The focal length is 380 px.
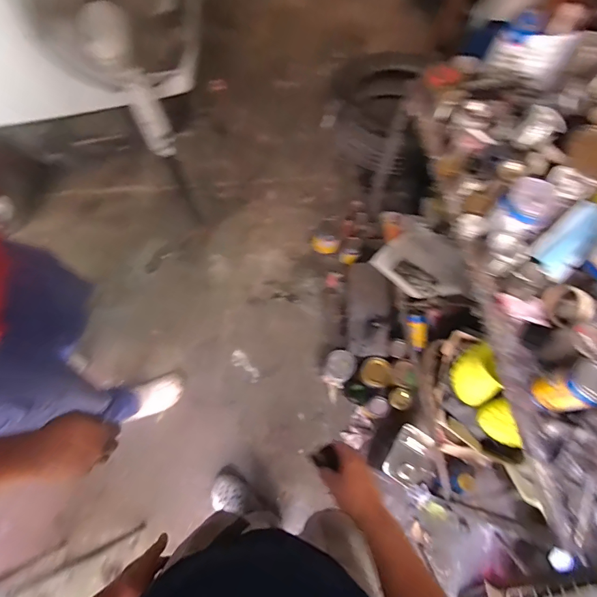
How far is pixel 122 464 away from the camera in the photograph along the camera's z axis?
137.9cm

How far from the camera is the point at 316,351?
1.499 metres

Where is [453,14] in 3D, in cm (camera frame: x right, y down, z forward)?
(89.2, -162.9, 216.0)

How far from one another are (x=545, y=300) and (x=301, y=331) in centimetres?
92.2

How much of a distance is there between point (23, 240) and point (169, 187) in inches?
26.84

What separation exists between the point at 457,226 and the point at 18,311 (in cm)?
101.9

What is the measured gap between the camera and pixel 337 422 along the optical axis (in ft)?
4.757

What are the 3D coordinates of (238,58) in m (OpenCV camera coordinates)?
(-0.340, -1.354, 2.123)

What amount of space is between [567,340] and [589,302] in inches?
3.67

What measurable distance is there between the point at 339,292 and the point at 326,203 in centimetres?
43.8

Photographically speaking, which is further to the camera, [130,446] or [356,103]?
[356,103]

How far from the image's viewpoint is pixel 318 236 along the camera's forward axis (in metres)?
1.638

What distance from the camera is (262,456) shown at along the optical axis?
138.5 centimetres

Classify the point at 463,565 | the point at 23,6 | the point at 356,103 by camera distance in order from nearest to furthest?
the point at 23,6 → the point at 463,565 → the point at 356,103

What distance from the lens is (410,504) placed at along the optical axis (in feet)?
4.406

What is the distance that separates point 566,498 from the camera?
0.690m

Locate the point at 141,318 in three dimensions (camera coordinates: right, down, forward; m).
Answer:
(-0.658, 0.083, 1.575)

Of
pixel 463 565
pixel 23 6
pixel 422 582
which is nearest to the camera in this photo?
pixel 422 582

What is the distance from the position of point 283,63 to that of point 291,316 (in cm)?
154.4

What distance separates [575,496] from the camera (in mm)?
683

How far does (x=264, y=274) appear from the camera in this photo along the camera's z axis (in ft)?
5.417

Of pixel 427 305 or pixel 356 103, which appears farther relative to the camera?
pixel 356 103

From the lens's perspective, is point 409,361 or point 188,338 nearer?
point 409,361
